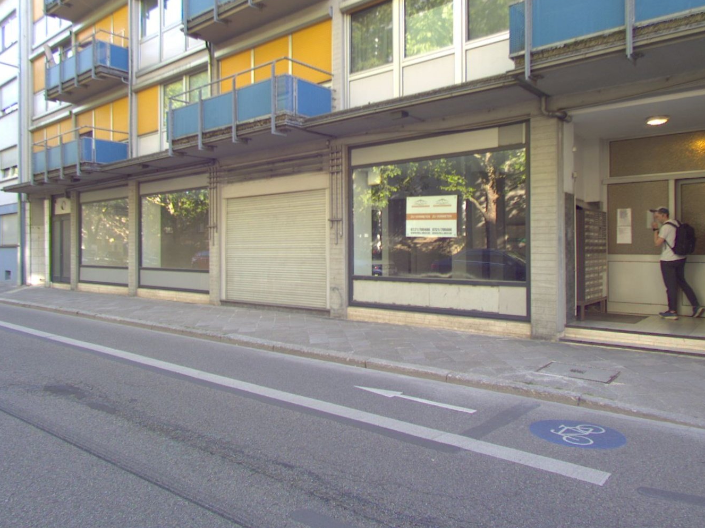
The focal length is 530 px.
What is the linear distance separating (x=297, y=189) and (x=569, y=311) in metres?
5.85

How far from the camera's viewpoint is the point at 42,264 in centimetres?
2066

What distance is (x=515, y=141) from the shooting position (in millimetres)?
8355

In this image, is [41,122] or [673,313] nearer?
[673,313]

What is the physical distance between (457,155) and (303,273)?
13.5 feet

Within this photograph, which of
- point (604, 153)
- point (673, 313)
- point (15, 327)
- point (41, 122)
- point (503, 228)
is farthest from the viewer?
point (41, 122)

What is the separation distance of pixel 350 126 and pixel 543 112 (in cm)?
332

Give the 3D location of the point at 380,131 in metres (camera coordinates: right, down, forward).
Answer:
(0.51, -2.39, 9.78)

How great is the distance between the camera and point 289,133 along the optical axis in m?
10.1

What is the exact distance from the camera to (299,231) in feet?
37.1

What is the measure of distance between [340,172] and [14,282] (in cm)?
1783

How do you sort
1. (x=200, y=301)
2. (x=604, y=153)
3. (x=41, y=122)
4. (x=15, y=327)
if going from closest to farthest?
(x=604, y=153) < (x=15, y=327) < (x=200, y=301) < (x=41, y=122)

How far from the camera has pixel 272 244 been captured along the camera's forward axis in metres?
11.8

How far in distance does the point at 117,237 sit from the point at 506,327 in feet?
50.2

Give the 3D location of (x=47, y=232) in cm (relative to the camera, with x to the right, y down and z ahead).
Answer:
(-1143, -116, 1918)

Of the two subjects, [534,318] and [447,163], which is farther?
[447,163]

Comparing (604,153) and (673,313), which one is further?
(604,153)

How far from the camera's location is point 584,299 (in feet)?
28.2

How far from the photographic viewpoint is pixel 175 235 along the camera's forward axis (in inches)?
822

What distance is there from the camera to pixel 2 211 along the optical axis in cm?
2228

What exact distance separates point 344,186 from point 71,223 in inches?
481

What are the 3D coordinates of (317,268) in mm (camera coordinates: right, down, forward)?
(-729, 81, 11016)

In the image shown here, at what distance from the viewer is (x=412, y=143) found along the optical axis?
951cm
